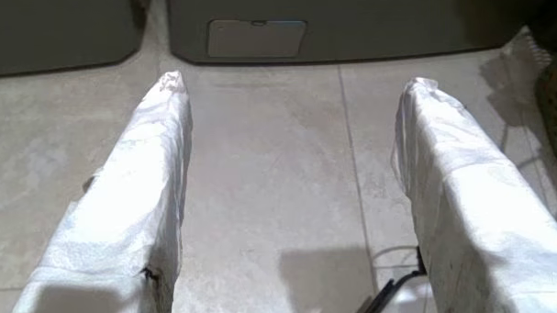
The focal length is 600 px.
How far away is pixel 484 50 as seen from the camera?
1.199 meters

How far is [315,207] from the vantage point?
1.023 m

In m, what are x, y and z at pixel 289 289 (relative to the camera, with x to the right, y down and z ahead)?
(0.015, 0.210, 0.964)

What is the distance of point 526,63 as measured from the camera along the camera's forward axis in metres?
1.200

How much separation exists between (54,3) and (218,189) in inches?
15.49

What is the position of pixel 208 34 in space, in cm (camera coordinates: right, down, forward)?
(-11.8, -20.5, 99.2)

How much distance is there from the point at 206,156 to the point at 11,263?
1.166 ft

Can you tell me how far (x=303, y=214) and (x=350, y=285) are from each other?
13.8 centimetres

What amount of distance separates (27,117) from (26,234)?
20.8cm

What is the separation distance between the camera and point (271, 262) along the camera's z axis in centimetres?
97.6

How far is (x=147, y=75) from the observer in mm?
1063

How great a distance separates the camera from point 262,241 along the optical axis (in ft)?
3.241

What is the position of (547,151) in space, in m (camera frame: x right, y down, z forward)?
(0.489, -0.010, 1.130)

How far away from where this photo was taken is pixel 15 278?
0.906 m

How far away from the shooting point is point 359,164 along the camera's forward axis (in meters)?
1.065

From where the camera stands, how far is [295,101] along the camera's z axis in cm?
109.4
